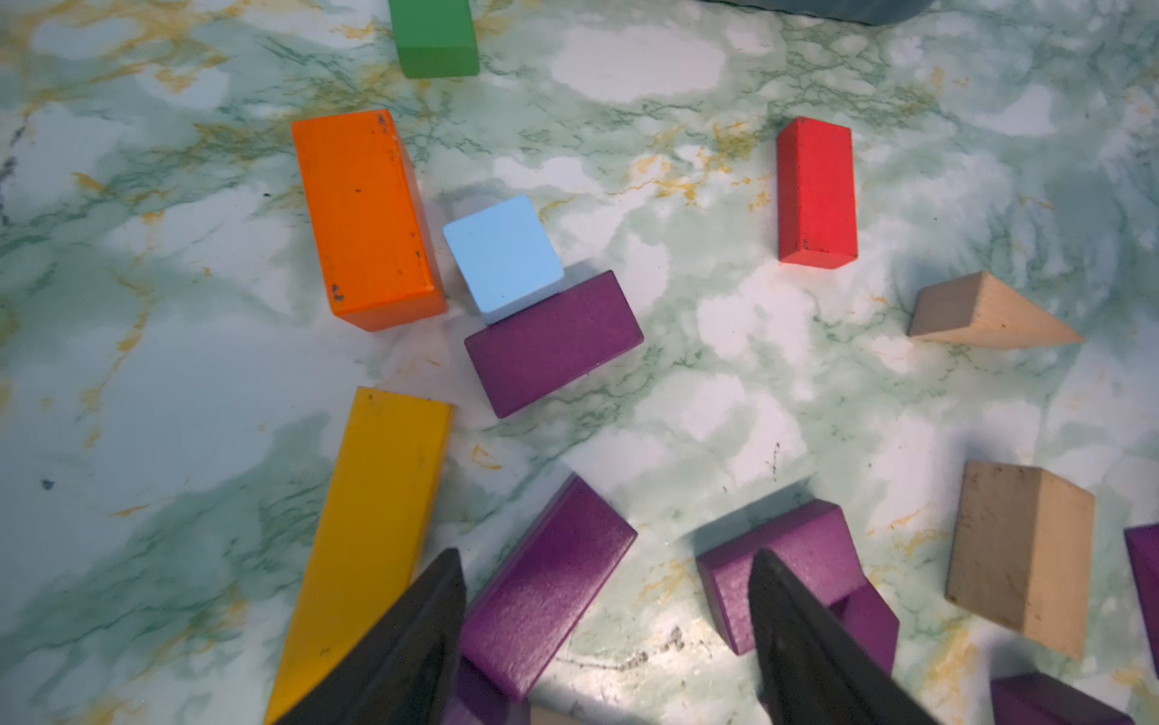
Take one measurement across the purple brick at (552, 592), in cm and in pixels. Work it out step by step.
Real size ~ 3.1 cm
Opposite edges: (506, 560), (583, 614)
Size in the image = sqrt((583 - 506)**2 + (614 - 560)**2) = 94 px
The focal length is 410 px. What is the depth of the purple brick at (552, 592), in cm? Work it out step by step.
Distance from the camera = focal length * real size / size in the image = 410 * 3.1 / 94 = 13.5 cm
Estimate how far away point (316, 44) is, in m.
0.159
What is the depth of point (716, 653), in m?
0.155
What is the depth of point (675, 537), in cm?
15.9
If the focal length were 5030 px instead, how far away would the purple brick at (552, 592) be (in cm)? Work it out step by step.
Distance from the camera = focal length * real size / size in the image = 5030 * 3.1 / 94 = 165.9 cm
